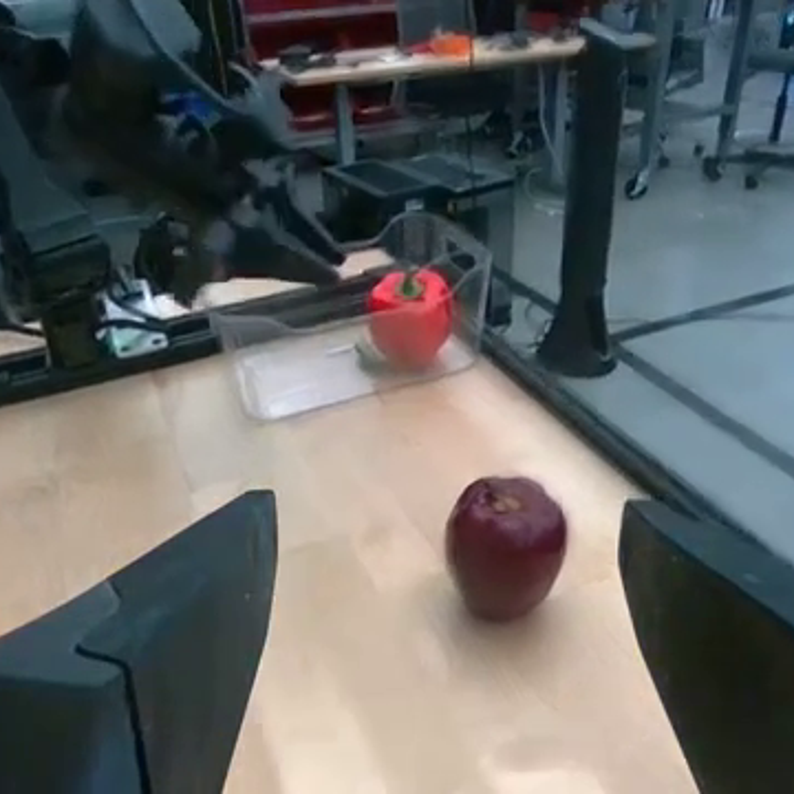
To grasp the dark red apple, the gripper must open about 6.6 cm.
